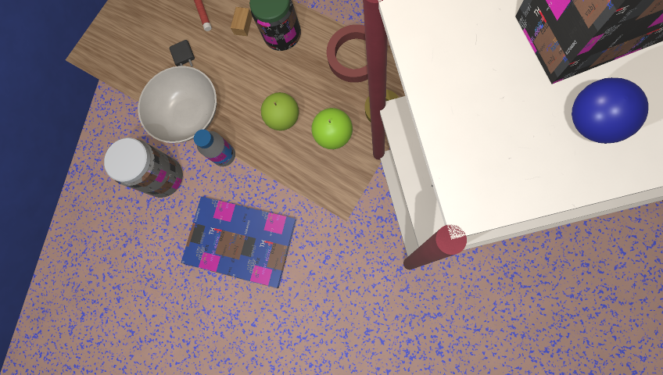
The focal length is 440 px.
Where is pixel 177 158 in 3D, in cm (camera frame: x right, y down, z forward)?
(-29.7, -5.7, 85.1)

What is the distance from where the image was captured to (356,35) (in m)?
0.85

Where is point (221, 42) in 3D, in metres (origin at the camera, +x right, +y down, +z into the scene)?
(-0.222, -0.293, 0.892)

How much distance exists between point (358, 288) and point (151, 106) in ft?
1.71

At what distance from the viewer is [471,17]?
33.8 cm

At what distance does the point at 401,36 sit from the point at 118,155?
1.818 ft

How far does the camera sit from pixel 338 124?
758mm

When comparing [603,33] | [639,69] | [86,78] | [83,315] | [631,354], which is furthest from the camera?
[86,78]

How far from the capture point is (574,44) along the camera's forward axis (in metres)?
0.28

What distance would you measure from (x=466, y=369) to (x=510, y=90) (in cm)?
54.8

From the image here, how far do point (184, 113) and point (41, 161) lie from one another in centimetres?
42.3

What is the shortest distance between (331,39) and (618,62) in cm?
59.3

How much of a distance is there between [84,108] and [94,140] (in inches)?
12.02

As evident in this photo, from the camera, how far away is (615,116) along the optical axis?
27.2 cm

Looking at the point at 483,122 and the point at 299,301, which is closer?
the point at 483,122

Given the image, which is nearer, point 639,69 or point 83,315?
point 639,69

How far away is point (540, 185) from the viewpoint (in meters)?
0.31

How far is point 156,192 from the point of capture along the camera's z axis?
0.79m

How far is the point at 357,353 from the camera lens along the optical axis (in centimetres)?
74.2

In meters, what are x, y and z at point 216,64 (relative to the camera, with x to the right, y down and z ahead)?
(-0.231, -0.247, 0.883)

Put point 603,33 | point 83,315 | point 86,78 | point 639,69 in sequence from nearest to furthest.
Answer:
point 603,33 → point 639,69 → point 83,315 → point 86,78

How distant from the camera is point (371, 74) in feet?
1.56
